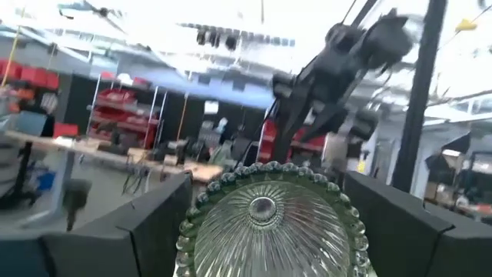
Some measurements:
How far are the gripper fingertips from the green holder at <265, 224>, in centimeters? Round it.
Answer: approximately 2 cm
